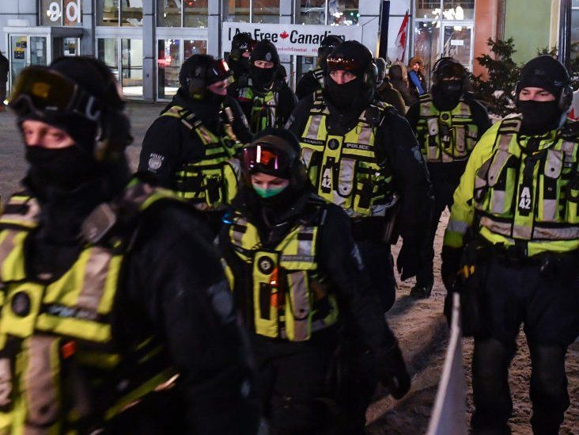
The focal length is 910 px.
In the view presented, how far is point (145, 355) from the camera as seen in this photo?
1.96m

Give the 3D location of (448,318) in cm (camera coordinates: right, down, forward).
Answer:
(74, 47, 425)

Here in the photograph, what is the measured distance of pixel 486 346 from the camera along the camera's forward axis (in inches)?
163

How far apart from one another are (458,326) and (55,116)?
1.85m

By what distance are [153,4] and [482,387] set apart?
27.6m

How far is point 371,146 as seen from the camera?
501 centimetres

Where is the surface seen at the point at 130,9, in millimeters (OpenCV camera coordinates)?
(-5378, -6994, 30916)

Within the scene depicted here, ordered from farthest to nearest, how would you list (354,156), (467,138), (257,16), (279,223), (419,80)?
(257,16)
(419,80)
(467,138)
(354,156)
(279,223)

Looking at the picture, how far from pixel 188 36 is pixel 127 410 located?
2894 centimetres

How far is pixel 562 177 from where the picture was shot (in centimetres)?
401

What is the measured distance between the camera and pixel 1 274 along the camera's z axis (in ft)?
6.50

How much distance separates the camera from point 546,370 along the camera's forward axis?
406 cm

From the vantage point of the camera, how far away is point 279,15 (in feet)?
94.5

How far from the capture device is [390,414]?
4949 mm

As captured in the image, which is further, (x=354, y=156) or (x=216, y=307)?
(x=354, y=156)

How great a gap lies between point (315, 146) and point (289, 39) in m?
11.9

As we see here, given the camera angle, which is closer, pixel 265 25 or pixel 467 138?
pixel 467 138

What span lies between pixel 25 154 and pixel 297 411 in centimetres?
181

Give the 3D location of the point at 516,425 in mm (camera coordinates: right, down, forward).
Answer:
(1232, 1123, 4931)

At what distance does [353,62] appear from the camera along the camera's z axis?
17.1 ft

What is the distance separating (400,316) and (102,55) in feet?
84.2

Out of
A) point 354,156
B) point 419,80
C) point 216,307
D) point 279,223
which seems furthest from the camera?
point 419,80

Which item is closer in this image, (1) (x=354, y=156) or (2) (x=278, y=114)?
(1) (x=354, y=156)
